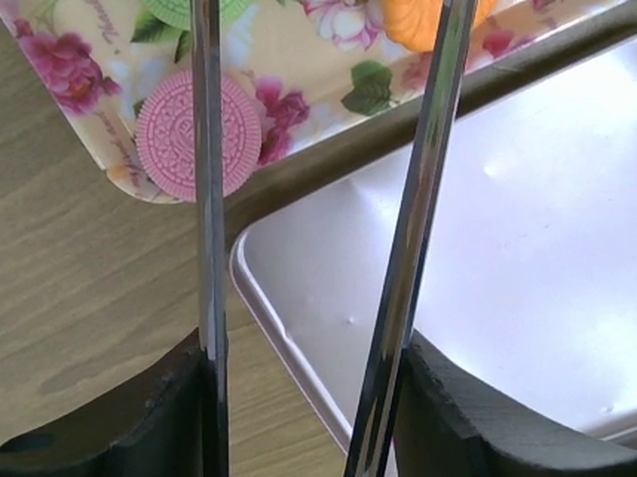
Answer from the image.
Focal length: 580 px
Prompt: Is the claim 'the pink cookie is not on the right side of the photo' correct?
[A] no
[B] yes
Response: [B] yes

Prompt: Should the camera swing right or left to bring the tray near column 591, row 283 toward the centre of the view?
[A] right
[B] left
Response: [A] right

